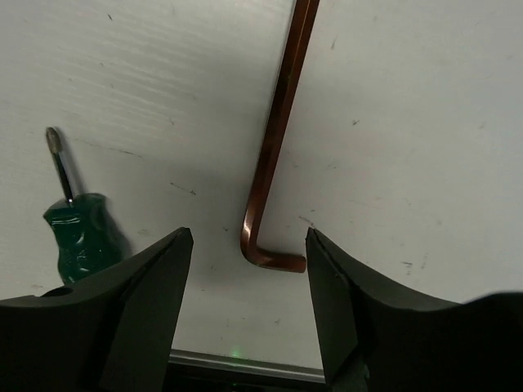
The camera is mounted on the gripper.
Question: Sideways move to line up with the brown hex key located at column 279, row 124, please. (in mm) No need to be exact.
Answer: 15mm right

Question: With a tolerance of 42mm, is the gripper pointed at the green-handled screwdriver located at column 78, row 220?
Answer: No

Question: Question for the scene: gripper goes 90mm ahead in its facing direction — is the brown hex key located at column 279, row 124 still beyond it?
Answer: No

Question: How far is the green-handled screwdriver located at column 78, row 220 beyond where the jaws currently end, along the gripper axis, in mm? No need to be exact.
Answer: 13mm

